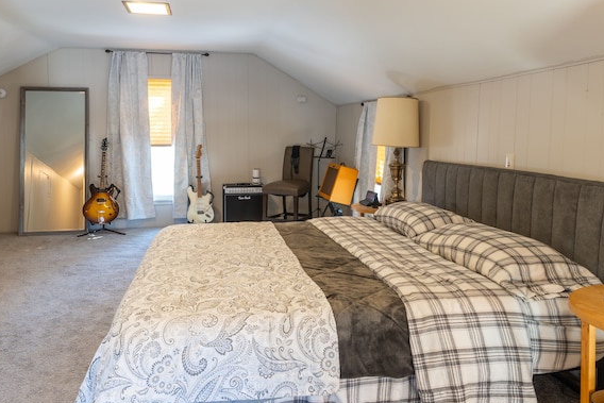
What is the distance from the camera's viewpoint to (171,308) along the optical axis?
1.85 metres

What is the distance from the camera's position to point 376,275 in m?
2.32

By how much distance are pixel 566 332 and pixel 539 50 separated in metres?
1.36

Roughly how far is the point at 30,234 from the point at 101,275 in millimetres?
2060

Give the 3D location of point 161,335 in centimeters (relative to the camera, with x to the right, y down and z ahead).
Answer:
(-46, 44, 173)

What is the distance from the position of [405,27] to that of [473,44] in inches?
18.0

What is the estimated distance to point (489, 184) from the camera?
3.04 m

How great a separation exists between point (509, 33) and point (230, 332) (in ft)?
6.41

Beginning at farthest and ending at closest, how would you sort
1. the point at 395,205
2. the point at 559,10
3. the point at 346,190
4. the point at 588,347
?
the point at 346,190
the point at 395,205
the point at 559,10
the point at 588,347

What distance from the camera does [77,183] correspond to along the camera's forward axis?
6042 millimetres

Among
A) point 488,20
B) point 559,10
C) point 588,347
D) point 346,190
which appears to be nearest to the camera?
point 588,347

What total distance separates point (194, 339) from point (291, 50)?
13.4 feet

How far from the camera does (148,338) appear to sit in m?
1.72

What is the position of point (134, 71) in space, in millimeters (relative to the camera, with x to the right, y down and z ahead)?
(-1955, -1514, 6195)

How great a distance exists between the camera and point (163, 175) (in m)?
6.49

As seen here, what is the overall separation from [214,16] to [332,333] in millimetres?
3453

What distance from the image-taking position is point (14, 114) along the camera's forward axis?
599 cm

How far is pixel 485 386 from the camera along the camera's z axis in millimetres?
1912

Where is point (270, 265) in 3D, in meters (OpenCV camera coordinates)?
(-0.15, 0.30, 2.47)

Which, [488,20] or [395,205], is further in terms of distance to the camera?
[395,205]

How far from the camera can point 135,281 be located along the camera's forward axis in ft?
7.38

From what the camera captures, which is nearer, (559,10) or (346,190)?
(559,10)

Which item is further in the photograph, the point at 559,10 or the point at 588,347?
the point at 559,10
